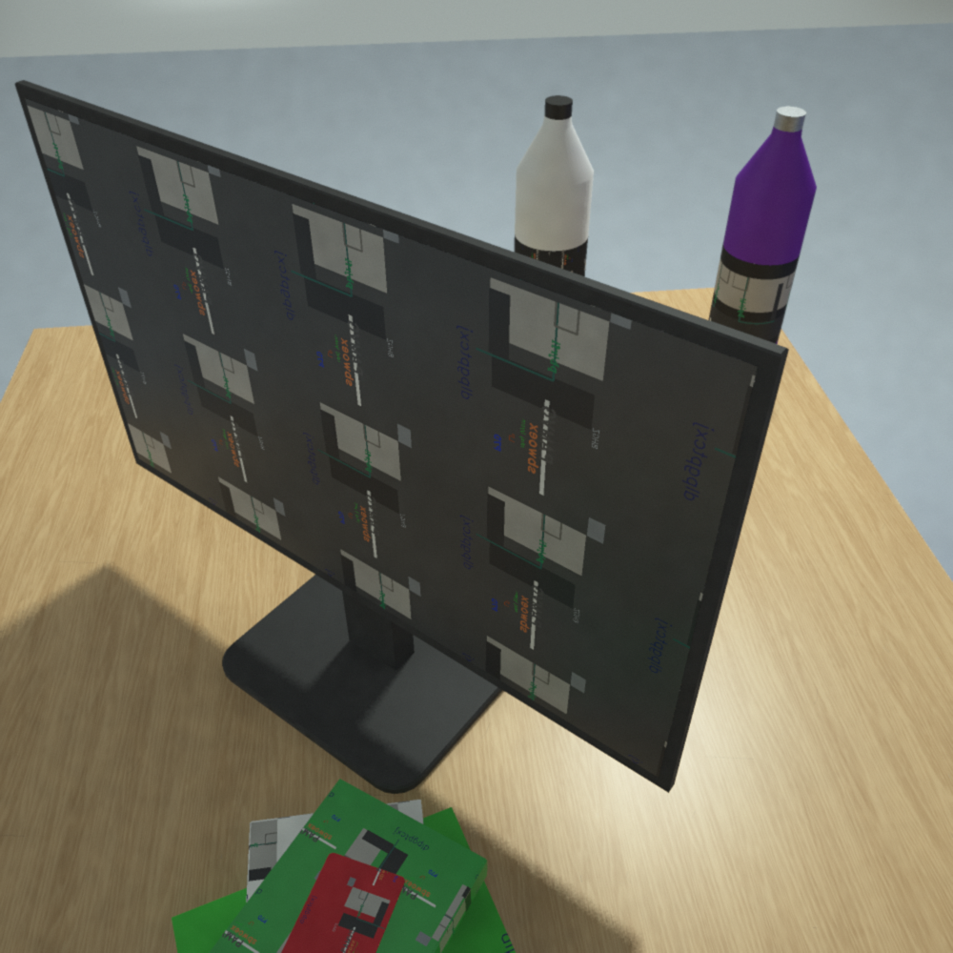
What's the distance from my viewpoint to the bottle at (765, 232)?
The bottle at (765, 232) sits 40.2 inches from the camera.
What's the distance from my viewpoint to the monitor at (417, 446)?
The monitor at (417, 446) sits 23.1 inches from the camera.
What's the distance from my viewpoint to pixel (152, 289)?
Pixel (152, 289) sits 27.0 inches from the camera.
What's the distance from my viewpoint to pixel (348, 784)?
Pixel (348, 784) sits 25.3 inches from the camera.
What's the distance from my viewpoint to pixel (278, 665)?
Pixel (278, 665) sits 31.7 inches from the camera.
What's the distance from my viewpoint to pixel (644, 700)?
Pixel (644, 700) sits 23.0 inches from the camera.
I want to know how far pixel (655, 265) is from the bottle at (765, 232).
The vector from pixel (655, 265) to the bottle at (765, 232) has a length of 83.6 inches.
